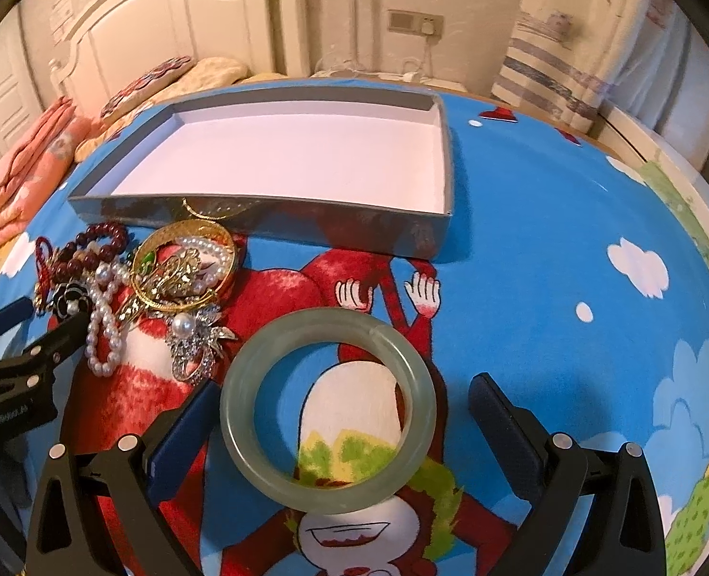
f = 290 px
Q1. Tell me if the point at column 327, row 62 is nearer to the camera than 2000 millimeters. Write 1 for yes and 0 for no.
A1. 1

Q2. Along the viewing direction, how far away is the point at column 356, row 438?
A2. ~10.1 centimeters.

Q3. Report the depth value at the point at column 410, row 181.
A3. ~18.3 centimeters.

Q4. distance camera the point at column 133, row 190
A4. ~19.2 centimeters.

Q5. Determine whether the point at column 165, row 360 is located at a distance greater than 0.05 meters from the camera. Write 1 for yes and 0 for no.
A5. 1

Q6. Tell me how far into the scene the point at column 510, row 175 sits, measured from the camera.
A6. ~19.7 centimeters.

